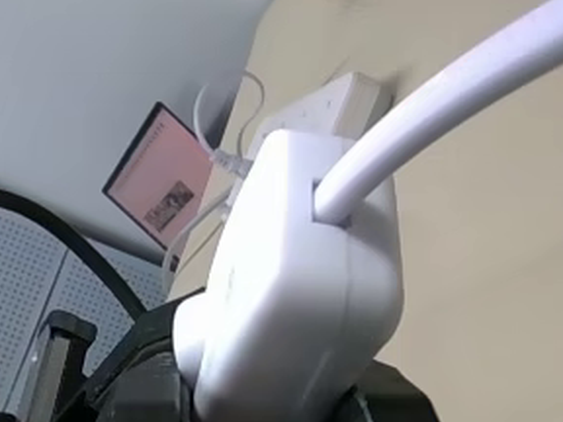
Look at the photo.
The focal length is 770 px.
Along the camera's viewing axis, the spot at pixel <352, 323> is 7 cm out.
The range from the camera to the spot at pixel <214, 301> is 8 cm.
The spot at pixel <448, 73> has a depth from the camera of 7 cm.
From where the picture was taken, the spot at pixel <454, 112> is about 7 cm away.
